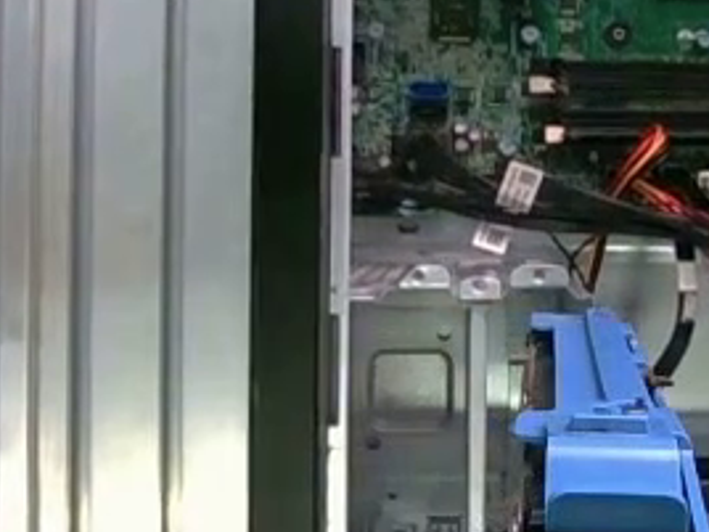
Operator: What is the distance between the camera and the point at [220, 408], in millimeters? Format: JSON
Robot: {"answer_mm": 483}
Operator: So how far away from us is the point at [580, 27] in this picture, in millimeters? Format: JSON
Robot: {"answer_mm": 440}
Operator: I want the depth gap: how far behind the point at [300, 80] is the point at [14, 268], in millimeters? Format: JSON
Robot: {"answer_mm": 193}
Operator: How far from the camera would you say the point at [361, 467] is, in millimeters? Format: JSON
Robot: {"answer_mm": 476}
Operator: What is the true 3D distance from the point at [300, 80] to the point at [220, 408], in millimeters? Format: JSON
Robot: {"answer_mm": 221}
